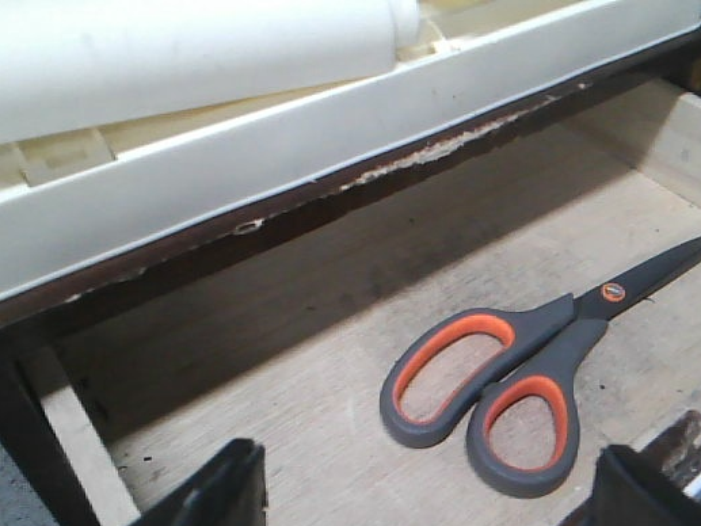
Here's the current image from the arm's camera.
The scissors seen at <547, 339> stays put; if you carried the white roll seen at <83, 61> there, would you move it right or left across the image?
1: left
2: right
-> 2: right
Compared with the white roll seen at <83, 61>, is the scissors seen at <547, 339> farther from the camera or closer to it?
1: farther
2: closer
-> 1: farther
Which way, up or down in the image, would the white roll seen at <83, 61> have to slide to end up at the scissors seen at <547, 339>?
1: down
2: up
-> 1: down
